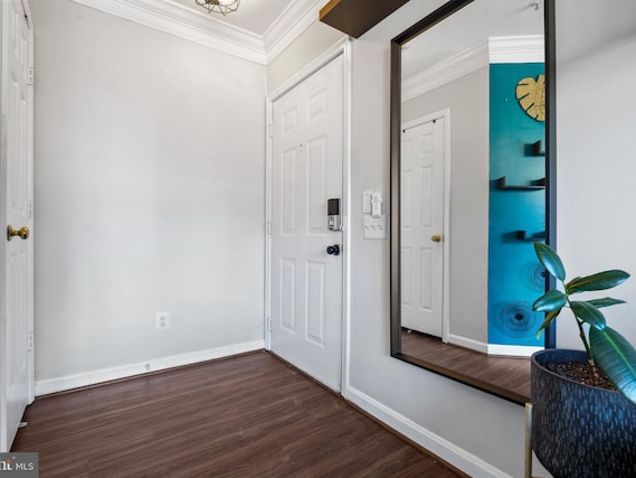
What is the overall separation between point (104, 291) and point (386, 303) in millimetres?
1856

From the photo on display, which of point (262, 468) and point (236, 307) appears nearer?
point (262, 468)

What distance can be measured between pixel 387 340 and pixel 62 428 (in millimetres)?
1747

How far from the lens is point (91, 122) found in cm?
217

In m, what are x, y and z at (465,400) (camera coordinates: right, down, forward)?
(0.62, 0.68, 1.40)

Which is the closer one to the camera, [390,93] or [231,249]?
[390,93]

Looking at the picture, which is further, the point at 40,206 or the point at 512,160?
the point at 40,206

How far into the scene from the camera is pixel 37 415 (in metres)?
1.82

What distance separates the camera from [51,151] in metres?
2.06

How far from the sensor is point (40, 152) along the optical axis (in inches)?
79.6

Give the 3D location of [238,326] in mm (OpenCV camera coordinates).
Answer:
(-664, 729, 2771)

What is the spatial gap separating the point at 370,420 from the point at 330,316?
0.65m

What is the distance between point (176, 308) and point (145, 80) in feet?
5.44

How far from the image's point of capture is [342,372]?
6.77 feet

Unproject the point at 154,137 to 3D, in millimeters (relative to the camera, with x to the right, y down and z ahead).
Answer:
(-1175, -733, 2385)

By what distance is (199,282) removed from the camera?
8.48 feet

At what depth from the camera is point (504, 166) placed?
1281 millimetres

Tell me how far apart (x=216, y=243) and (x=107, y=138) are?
3.37 ft

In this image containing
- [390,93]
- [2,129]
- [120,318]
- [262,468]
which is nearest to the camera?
[2,129]

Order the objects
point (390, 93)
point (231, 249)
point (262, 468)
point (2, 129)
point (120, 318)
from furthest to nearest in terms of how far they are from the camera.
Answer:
point (231, 249)
point (120, 318)
point (390, 93)
point (262, 468)
point (2, 129)

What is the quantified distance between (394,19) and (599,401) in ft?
5.92

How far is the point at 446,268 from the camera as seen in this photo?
1.50 m

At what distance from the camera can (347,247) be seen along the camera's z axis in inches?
80.0
